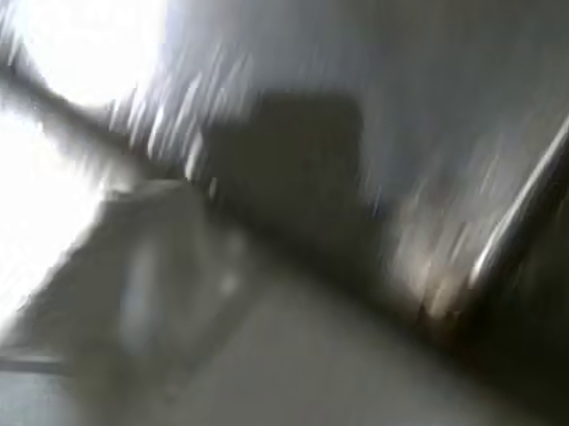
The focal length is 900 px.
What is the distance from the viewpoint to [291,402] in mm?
238

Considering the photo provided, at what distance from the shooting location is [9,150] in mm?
213

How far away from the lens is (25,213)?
215 mm

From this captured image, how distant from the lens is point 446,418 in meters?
0.24

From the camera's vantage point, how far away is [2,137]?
0.21m
